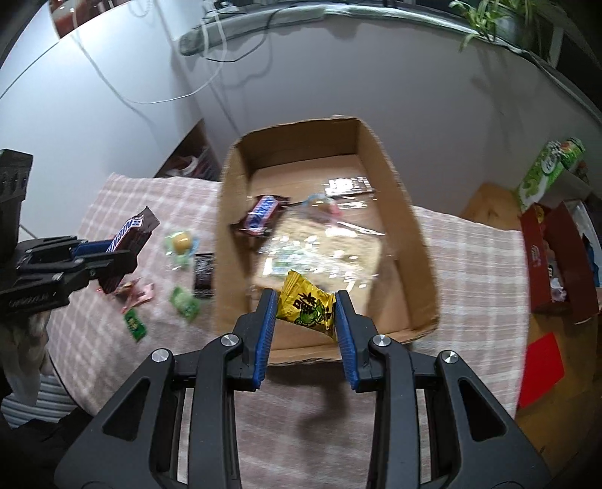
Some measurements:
Q: What's the depth to the yellow candy packet at column 306, row 306?
(A) 12.0 cm (B) 23.7 cm (C) 92.9 cm (D) 46.9 cm
A: A
Q: Estimate the camera's range to the small dark-green packet at column 134, row 323.
(A) 10.7 cm (B) 5.1 cm (C) 22.3 cm (D) 2.5 cm
A: C
Q: i need the depth for the pink wrapper at column 141, row 295
(A) 13.6 cm (B) 24.2 cm
A: B
Q: i need the depth for the black packet at column 204, row 274
(A) 24.1 cm (B) 40.6 cm
A: A
Q: how far the yellow candy packet at column 306, row 306 from the green candy at column 184, row 302
(A) 18.1 cm (B) 9.5 cm
A: A
Q: Is the camera more than 10 cm away from the green candy at column 184, row 302?
(A) No (B) Yes
A: B
